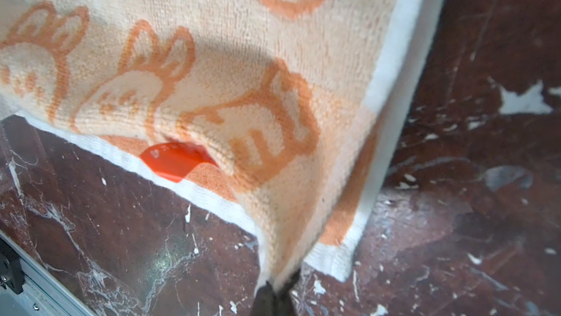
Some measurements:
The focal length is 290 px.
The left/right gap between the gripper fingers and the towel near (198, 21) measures 1 in left.
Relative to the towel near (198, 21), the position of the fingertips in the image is lower.
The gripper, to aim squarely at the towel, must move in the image up.
